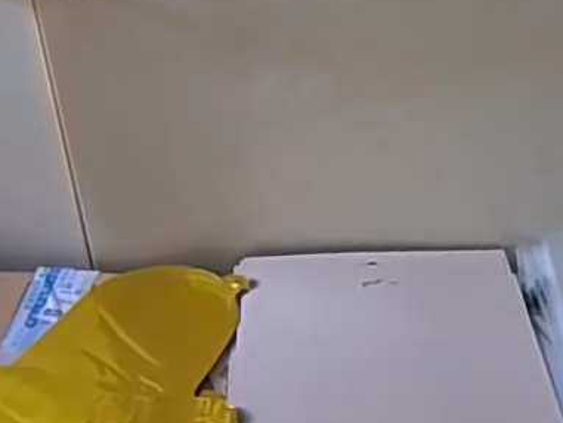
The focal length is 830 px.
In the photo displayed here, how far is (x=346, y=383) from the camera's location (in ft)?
1.793

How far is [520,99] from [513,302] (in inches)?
7.73

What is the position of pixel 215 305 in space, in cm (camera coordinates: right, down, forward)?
(-5.0, 6.9, 61.1)

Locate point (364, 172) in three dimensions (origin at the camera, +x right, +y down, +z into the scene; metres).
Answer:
(0.071, -0.034, 0.752)

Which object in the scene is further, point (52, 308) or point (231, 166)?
point (231, 166)

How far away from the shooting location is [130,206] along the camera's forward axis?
685mm

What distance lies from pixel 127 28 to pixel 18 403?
31.3cm

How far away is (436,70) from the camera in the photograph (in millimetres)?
735

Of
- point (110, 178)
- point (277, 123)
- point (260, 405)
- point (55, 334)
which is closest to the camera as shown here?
point (260, 405)

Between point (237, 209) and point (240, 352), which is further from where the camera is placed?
point (237, 209)

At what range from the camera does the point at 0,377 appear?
0.556m

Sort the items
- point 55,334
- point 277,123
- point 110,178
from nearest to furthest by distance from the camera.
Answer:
point 55,334, point 110,178, point 277,123

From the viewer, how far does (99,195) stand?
0.674 m

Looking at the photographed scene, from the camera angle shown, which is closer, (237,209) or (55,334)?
(55,334)

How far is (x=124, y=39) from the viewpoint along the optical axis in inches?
26.61

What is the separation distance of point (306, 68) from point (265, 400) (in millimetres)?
326

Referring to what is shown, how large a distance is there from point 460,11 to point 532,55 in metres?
0.068

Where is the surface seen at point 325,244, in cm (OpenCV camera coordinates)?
(3.8, 3.0, 74.3)

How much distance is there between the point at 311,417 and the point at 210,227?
233mm

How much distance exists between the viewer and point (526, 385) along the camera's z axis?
0.543 m

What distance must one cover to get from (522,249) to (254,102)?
256mm

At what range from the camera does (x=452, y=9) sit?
72.0 centimetres

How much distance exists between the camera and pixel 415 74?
0.739m
